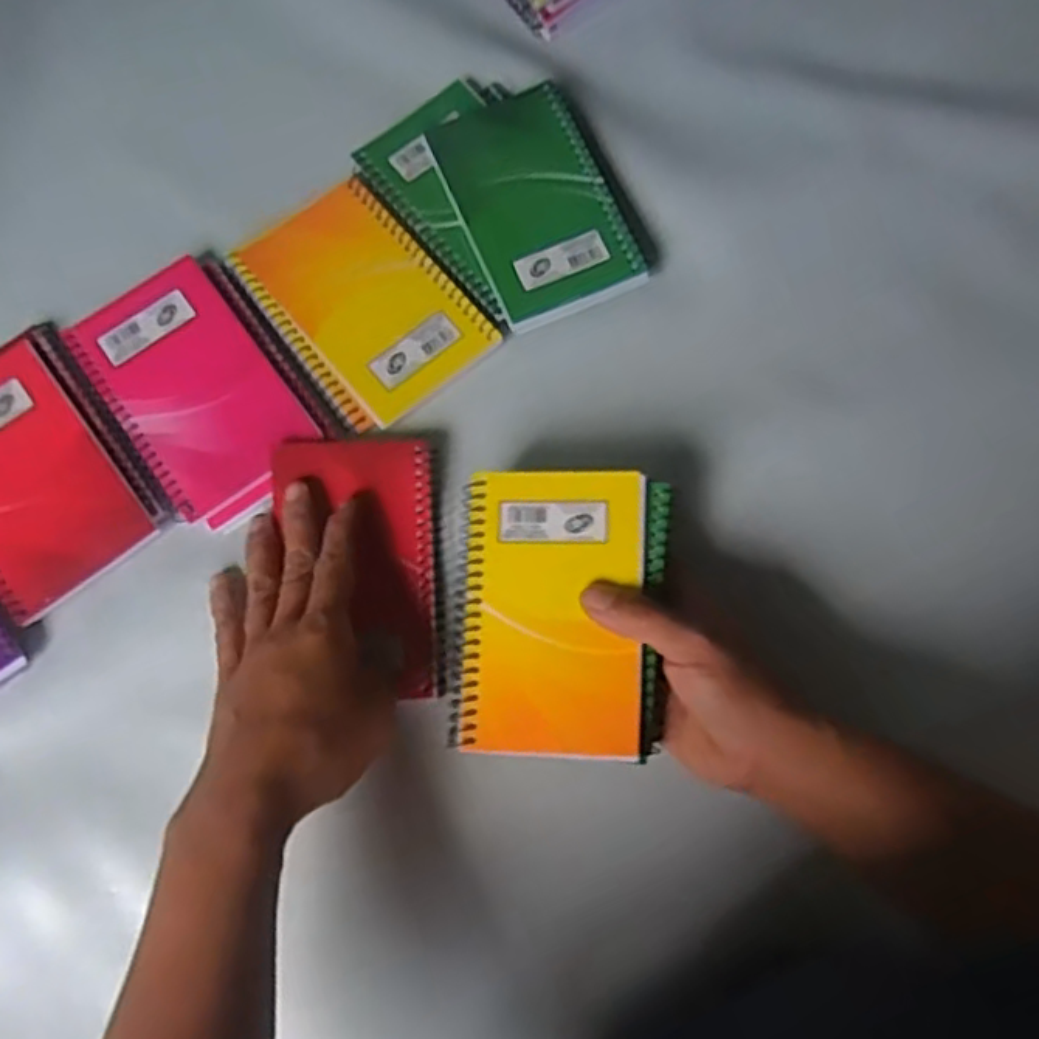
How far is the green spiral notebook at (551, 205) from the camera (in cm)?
50.2
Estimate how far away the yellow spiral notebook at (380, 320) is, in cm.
49.0
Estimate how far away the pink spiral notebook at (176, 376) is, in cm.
47.8
